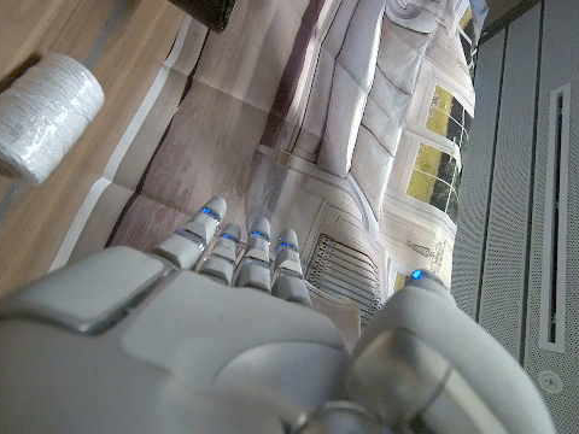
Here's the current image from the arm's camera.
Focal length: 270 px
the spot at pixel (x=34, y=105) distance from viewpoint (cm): 20.8
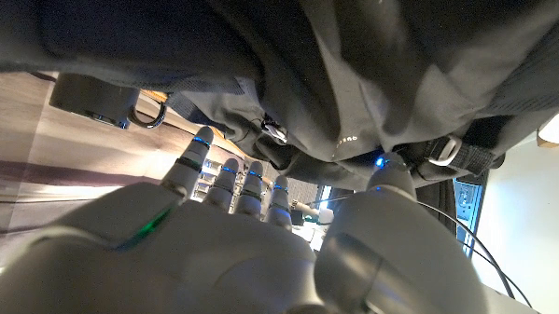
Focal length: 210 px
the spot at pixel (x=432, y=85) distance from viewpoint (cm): 11.8
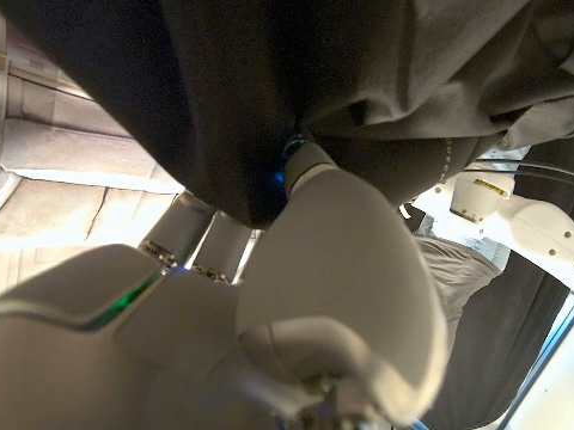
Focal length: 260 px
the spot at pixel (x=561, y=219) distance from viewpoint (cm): 37.3
